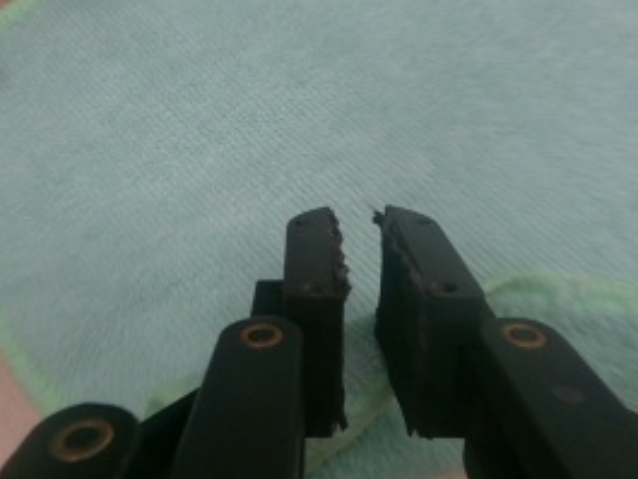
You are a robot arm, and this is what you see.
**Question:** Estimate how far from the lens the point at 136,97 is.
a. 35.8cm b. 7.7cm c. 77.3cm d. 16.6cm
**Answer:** d

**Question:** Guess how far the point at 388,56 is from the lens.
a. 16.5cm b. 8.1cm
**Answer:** a

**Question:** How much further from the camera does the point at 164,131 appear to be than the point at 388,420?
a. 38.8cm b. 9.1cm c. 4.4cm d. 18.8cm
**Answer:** c

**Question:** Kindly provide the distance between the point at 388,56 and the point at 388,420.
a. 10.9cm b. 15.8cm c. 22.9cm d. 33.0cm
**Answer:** a

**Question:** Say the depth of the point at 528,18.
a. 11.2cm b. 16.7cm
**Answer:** b

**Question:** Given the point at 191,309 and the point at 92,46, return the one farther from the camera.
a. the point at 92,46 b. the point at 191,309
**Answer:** a

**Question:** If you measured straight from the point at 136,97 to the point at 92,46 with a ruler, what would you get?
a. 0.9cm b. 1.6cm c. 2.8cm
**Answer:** c

